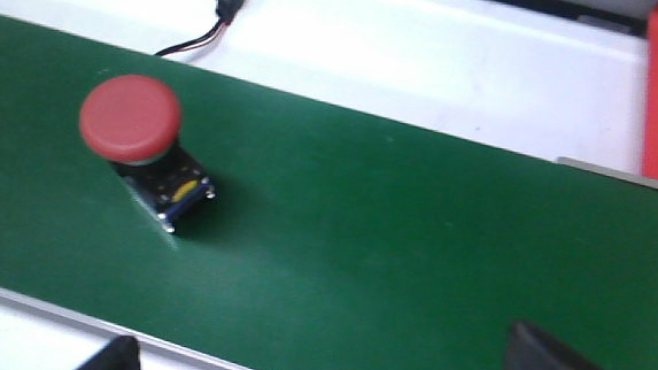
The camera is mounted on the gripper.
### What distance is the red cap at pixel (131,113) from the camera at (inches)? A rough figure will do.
9

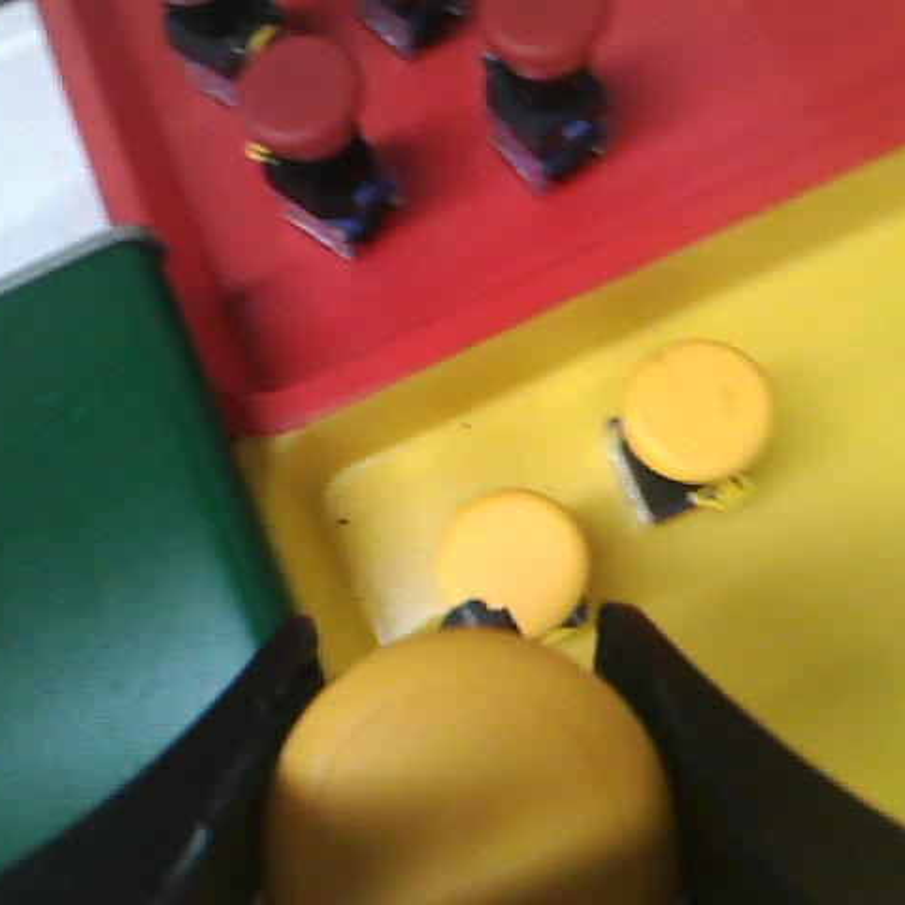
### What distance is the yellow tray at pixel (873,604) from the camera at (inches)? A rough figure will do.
11

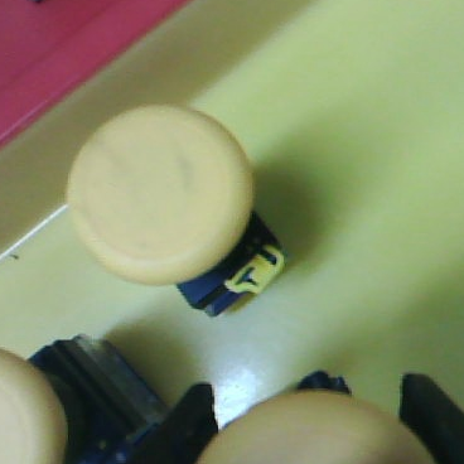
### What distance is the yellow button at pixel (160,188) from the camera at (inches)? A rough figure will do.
5

